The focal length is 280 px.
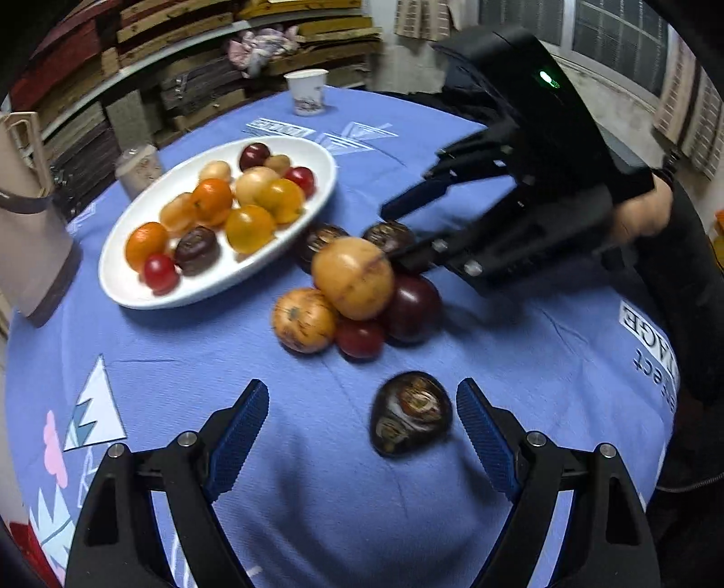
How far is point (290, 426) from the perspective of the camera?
144 millimetres

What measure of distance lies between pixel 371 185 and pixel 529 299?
0.604 feet

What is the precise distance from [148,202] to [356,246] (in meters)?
0.298

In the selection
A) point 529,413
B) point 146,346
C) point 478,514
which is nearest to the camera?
point 478,514

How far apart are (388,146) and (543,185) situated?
0.259 metres

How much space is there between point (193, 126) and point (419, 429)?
1.421m

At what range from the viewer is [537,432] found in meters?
0.071

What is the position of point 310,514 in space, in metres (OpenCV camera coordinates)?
(-0.028, 0.110, 0.116)

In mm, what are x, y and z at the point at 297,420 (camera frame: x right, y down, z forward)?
(-37, 64, 146)

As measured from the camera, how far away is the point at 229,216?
17.9cm

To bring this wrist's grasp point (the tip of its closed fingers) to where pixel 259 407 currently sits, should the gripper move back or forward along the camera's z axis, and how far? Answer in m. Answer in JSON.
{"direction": "back", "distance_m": 0.025}

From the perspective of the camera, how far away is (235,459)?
0.077 m

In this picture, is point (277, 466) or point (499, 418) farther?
point (277, 466)

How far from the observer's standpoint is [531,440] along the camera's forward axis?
0.223 feet

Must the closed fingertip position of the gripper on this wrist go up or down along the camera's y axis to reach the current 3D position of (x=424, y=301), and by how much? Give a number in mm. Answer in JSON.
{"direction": "up", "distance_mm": 38}

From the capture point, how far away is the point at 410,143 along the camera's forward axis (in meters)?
0.320

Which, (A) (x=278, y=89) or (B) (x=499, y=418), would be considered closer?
(B) (x=499, y=418)

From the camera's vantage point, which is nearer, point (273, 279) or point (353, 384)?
point (353, 384)

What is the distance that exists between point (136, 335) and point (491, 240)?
0.879 ft

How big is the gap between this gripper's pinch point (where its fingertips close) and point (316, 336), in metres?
0.037

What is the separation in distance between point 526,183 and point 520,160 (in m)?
0.024

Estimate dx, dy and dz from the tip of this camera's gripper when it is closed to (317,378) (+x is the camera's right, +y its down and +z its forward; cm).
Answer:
(-2.7, 0.7, 2.9)

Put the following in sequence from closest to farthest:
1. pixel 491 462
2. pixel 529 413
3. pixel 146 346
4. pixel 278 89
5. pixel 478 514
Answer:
1. pixel 491 462
2. pixel 478 514
3. pixel 529 413
4. pixel 146 346
5. pixel 278 89

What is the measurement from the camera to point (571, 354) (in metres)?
0.155

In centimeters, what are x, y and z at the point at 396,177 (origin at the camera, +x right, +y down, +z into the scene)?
(3.6, -13.8, 27.1)

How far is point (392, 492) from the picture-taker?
0.123 metres

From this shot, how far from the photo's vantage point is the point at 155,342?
0.569 feet
